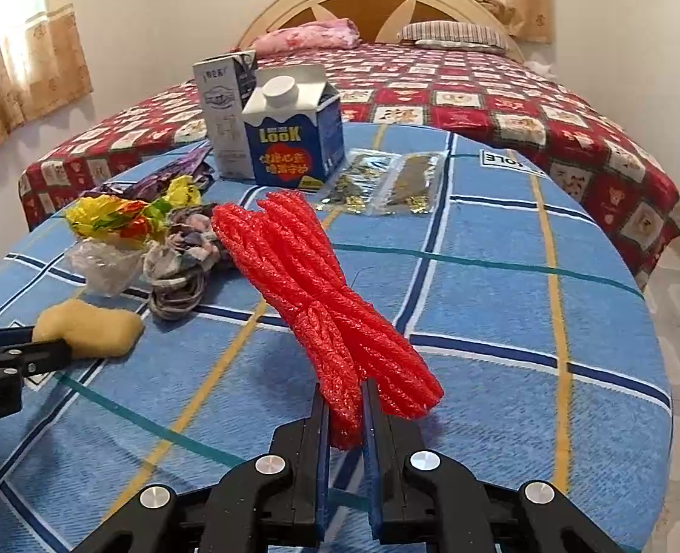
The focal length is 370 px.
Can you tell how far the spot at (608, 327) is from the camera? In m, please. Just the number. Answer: 0.161
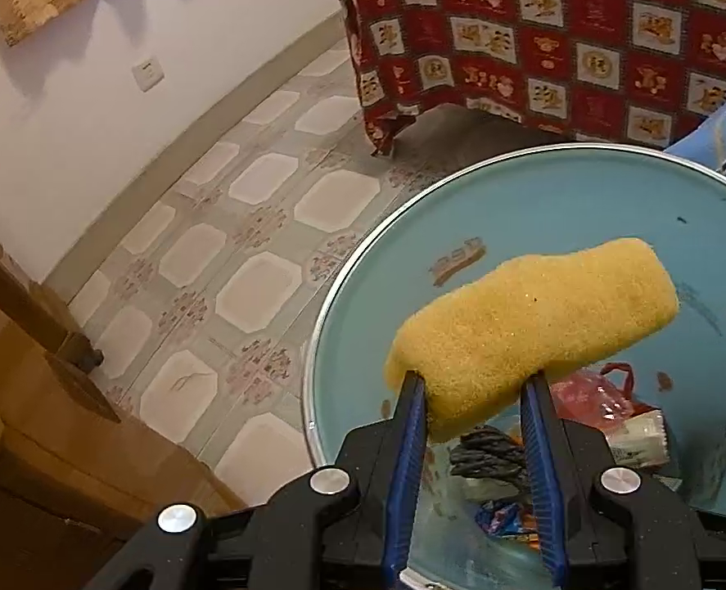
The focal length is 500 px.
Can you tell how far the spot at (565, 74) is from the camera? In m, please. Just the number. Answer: 0.752
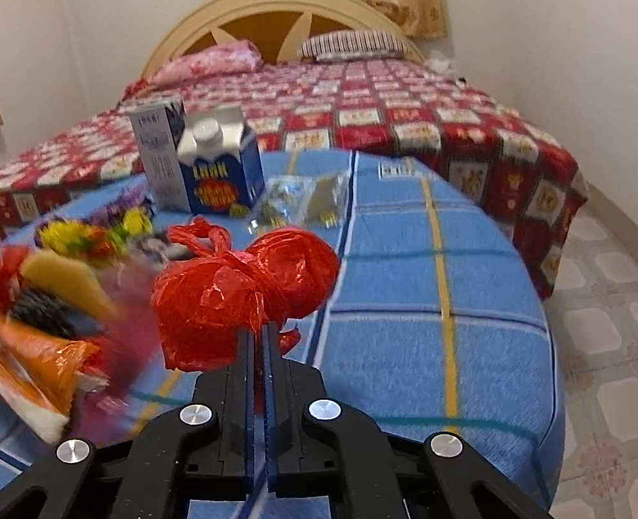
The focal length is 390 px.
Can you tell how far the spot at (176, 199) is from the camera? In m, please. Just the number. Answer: 0.437
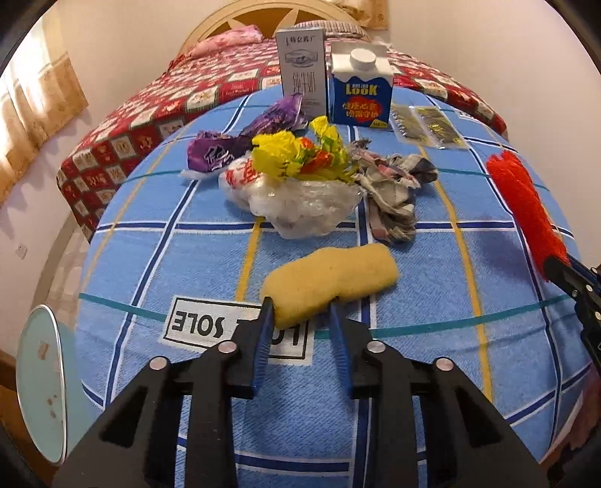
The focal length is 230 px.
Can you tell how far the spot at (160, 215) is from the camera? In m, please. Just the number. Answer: 0.186
